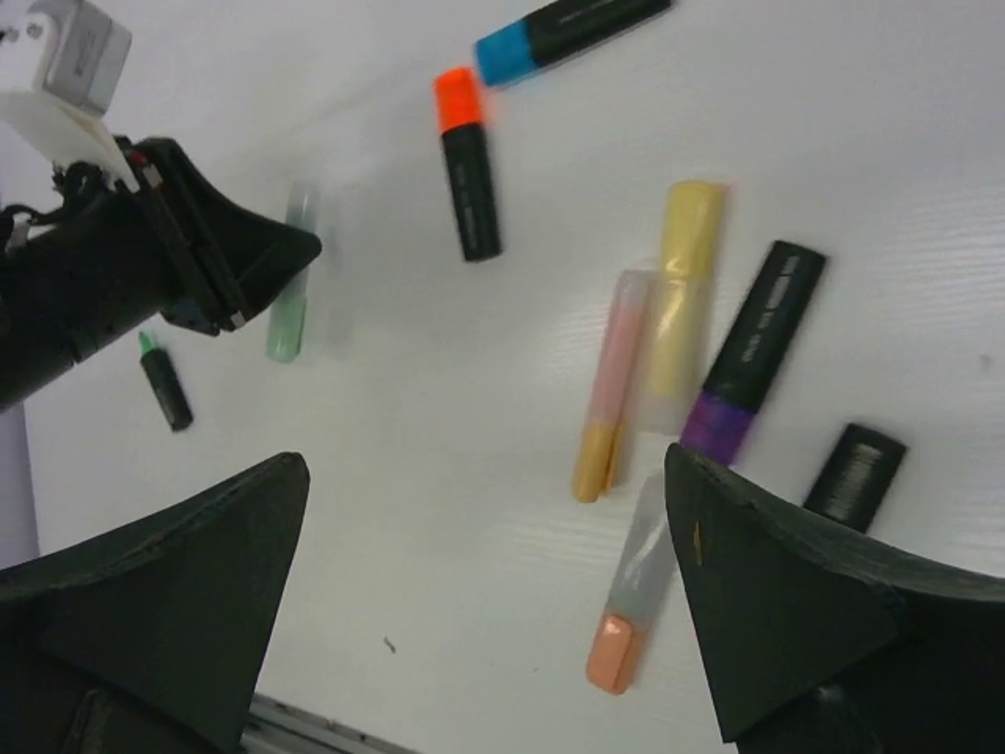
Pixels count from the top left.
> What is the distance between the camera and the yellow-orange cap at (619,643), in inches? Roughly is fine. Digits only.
12
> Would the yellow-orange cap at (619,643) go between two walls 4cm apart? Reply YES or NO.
YES
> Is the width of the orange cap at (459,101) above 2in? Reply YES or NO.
NO
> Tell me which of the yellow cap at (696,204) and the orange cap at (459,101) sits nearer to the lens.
yellow cap
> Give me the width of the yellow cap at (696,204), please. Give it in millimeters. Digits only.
23
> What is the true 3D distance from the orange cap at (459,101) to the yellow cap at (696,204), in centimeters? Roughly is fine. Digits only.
15
